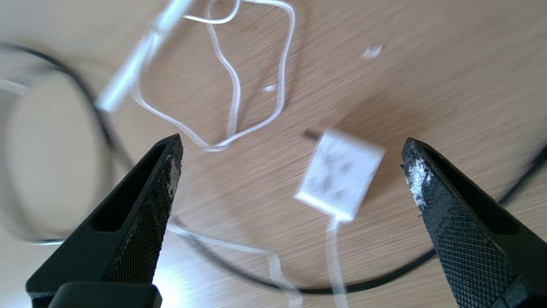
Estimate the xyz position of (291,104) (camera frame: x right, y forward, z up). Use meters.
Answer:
(0.016, 0.262, 0.044)

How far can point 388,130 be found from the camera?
236mm

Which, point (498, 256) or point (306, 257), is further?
point (306, 257)

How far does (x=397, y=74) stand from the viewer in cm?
23.2

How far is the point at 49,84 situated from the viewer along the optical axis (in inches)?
13.74

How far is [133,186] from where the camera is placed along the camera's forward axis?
0.086 m

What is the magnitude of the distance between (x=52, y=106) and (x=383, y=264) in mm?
406

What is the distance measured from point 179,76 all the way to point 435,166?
263 millimetres

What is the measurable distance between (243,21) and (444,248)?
0.819ft

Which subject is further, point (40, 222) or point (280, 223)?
point (40, 222)

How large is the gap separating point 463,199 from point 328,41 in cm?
19.8

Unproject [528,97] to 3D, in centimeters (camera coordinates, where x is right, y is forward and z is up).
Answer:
(17.7, 20.5, 3.9)

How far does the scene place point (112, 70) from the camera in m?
0.314

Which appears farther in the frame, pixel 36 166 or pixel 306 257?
pixel 36 166

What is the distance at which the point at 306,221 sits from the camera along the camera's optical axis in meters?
0.264

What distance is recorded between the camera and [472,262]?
0.076 meters

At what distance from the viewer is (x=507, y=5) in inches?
8.14
